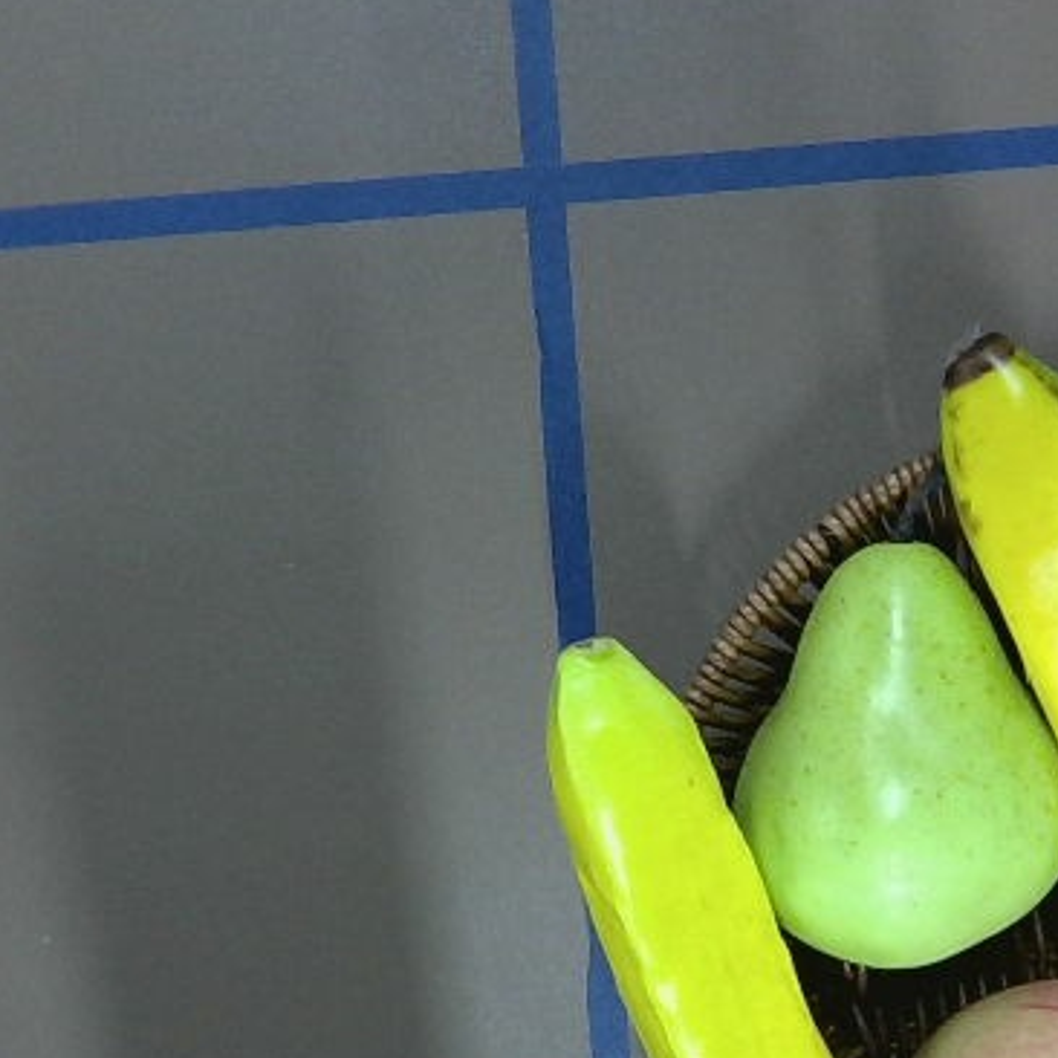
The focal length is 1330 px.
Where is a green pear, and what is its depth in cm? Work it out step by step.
Location: (906, 790)
Opposite edges: (809, 614), (973, 943)
Span in pixels = √((973 - 809)² + (943 - 614)²) = 368 px
Physical span ≈ 7.8 cm
Distance = focal length × physical span / span in pixels = 1330 × 7.8 / 368 = 28.2 cm
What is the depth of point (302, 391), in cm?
34.3
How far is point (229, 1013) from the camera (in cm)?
35.1
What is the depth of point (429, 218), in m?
0.341
